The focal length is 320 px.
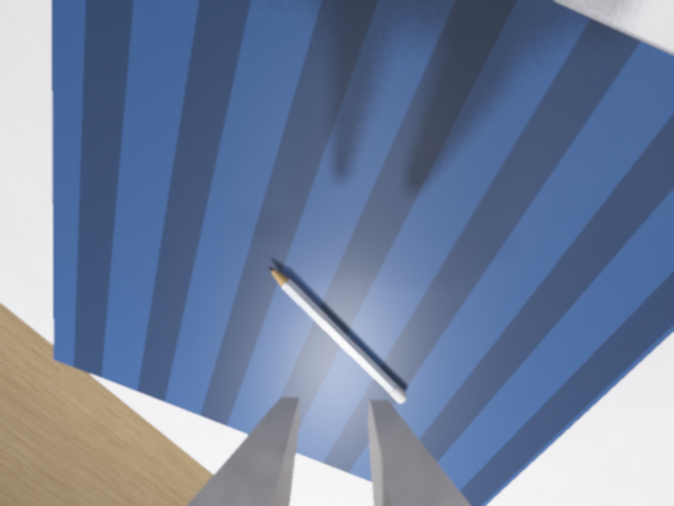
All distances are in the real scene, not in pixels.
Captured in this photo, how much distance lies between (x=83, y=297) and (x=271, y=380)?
0.13 meters

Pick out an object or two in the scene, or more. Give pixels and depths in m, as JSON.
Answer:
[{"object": "pencil", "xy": [340, 336], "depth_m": 0.183}]

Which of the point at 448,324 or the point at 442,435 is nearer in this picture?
the point at 448,324

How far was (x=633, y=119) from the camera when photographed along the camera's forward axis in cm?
13.0

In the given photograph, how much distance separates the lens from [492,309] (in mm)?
171

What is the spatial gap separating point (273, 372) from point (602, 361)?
191mm

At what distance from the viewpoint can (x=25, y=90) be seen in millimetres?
158

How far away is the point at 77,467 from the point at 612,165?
2.30 meters

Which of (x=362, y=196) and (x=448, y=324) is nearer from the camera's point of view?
(x=362, y=196)

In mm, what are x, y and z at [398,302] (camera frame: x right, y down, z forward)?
(34, 27, 177)

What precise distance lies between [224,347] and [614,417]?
241 mm

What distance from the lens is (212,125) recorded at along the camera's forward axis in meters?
0.15

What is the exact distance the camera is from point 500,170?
0.472 feet

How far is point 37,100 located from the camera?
160 millimetres

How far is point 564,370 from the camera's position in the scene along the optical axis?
18.1 centimetres

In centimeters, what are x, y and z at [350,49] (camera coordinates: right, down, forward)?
(0.6, -8.4, 13.3)

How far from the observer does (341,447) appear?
0.754 feet

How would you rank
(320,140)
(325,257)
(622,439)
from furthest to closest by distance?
(622,439), (325,257), (320,140)
